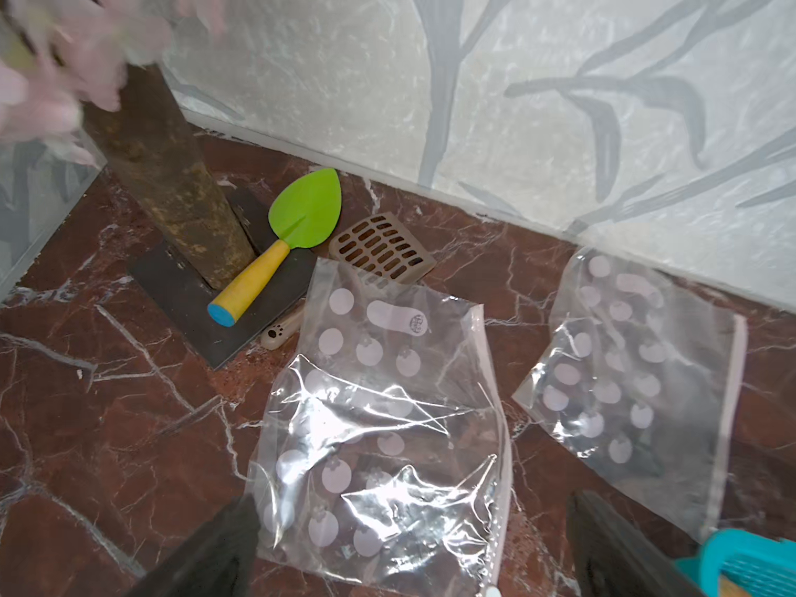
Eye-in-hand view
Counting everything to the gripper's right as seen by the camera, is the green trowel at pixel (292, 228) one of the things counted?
No
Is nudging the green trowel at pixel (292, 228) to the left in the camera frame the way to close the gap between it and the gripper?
No
